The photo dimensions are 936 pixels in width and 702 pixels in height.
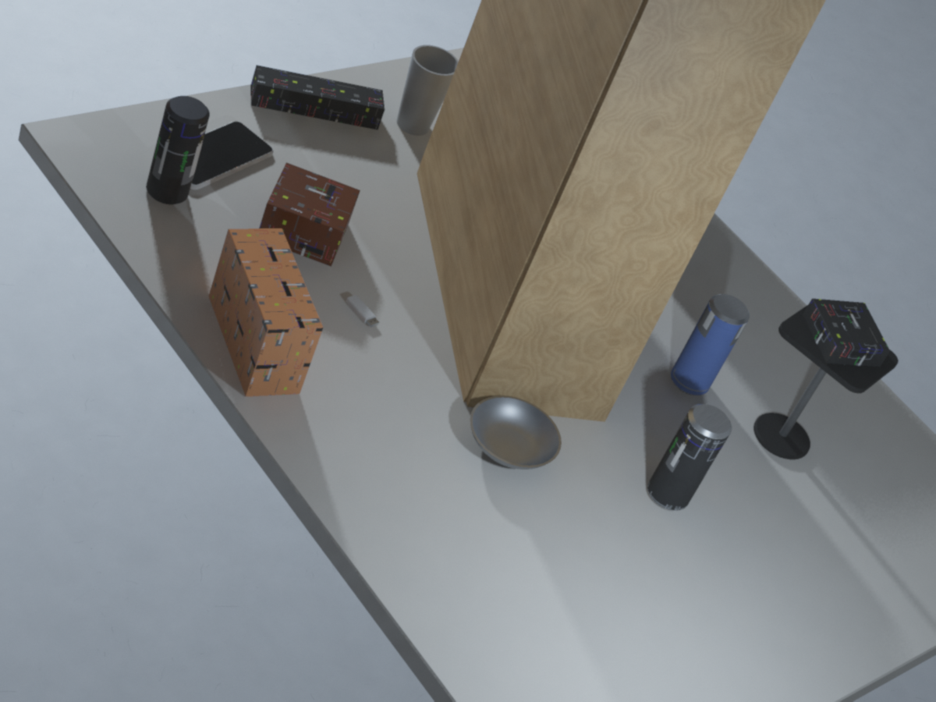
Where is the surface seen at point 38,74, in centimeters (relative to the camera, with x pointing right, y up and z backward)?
(-88.1, 56.7, -367.5)

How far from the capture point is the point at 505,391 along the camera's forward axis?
210.0 centimetres

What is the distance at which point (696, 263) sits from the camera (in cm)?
245.7

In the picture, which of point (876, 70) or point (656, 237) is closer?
point (656, 237)

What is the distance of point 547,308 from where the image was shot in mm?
2012

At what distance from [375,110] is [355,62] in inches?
66.05

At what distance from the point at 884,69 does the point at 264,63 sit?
1797 mm

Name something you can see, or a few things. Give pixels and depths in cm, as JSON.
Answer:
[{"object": "box", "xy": [317, 97], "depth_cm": 240.0}]

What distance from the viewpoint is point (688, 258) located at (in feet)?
6.53

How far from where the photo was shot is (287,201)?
7.164 feet

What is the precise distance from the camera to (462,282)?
2166mm

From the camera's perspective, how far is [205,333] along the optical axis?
2061 mm

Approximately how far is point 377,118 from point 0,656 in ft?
3.23

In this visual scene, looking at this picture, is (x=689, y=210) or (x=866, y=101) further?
(x=866, y=101)

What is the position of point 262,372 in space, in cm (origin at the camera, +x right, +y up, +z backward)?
(-22.8, -2.4, -198.7)

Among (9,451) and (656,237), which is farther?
(9,451)

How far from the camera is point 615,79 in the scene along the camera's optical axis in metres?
1.80

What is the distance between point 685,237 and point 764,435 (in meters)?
0.37
